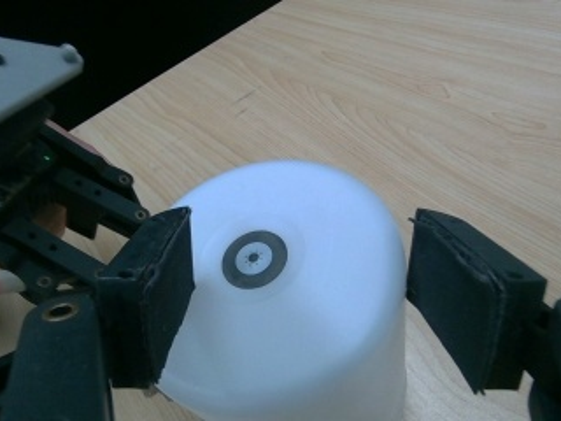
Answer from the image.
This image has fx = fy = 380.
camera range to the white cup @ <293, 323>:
3.9 in
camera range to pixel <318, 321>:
3.8 in
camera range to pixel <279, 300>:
4.2 in
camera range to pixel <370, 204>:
4.3 in
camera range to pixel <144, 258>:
2.8 in
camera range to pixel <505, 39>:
13.6 in
